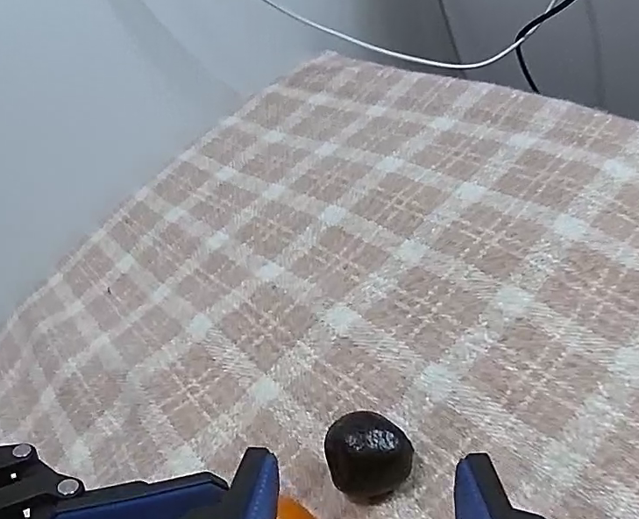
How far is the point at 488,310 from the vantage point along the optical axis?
17.4 centimetres

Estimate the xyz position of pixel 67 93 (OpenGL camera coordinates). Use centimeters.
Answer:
(-15.9, 10.8, -30.5)

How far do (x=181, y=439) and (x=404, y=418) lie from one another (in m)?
0.084

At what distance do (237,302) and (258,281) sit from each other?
0.040 ft

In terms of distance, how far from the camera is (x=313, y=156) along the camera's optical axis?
0.940 feet

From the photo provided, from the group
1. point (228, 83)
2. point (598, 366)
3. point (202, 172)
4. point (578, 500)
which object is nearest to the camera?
point (578, 500)

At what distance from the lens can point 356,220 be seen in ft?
0.765

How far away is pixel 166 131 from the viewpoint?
1.165ft

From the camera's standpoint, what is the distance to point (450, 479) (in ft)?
0.457

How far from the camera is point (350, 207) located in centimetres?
24.1

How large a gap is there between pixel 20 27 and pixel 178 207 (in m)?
0.155

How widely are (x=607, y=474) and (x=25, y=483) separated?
16.7 cm

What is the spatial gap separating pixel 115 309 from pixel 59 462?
0.086 meters

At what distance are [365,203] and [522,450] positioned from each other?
134 mm

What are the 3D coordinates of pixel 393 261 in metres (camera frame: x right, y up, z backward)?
(0.028, -0.001, -0.208)

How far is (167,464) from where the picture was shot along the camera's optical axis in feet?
0.590

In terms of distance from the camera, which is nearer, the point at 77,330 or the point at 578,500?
the point at 578,500

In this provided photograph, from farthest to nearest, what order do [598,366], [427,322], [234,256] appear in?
[234,256], [427,322], [598,366]

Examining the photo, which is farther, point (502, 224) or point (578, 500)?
point (502, 224)

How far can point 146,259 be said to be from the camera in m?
0.284

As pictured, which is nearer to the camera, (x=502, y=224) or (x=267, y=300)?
(x=502, y=224)

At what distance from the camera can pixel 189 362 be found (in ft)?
0.696

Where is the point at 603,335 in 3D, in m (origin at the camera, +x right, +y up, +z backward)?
(0.088, -0.022, -0.150)
